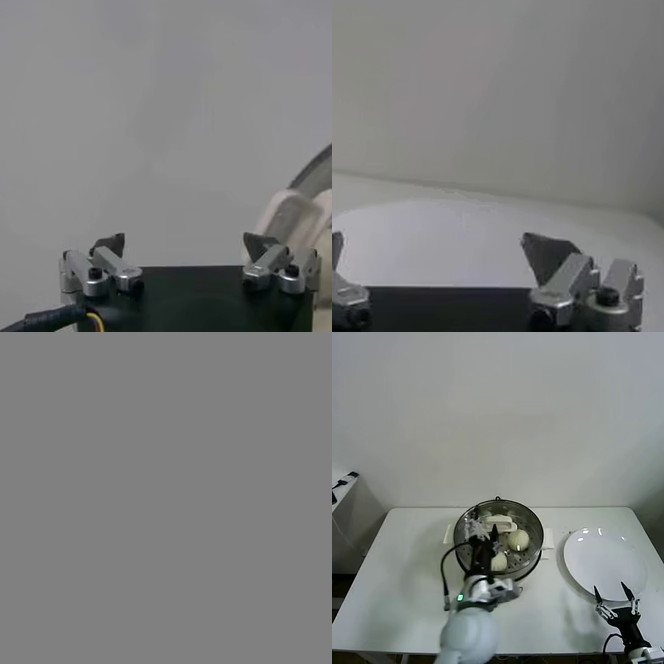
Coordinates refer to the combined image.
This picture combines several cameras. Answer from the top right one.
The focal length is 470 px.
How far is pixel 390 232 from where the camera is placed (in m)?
0.433

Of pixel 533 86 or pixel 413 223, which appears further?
pixel 533 86

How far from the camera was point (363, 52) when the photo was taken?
0.610 m

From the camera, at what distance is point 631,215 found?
2.245ft

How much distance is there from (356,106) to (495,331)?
0.533 meters

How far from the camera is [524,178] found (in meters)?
0.675

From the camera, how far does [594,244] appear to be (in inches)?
19.64

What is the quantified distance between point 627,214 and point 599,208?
0.116 ft

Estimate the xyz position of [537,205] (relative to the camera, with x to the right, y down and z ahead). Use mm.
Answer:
(50, 52, 662)

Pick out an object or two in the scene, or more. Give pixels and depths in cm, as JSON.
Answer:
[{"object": "plate", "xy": [444, 245], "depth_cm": 45.7}]

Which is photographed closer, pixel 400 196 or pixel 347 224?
pixel 347 224

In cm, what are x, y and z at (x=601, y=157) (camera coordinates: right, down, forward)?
(13.5, -1.2, 67.6)

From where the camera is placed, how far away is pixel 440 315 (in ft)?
0.503

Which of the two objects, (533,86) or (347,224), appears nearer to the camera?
(347,224)

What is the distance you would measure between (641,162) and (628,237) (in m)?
0.126

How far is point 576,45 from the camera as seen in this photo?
2.078 feet

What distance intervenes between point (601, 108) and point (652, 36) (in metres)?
0.111

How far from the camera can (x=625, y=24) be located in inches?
24.87
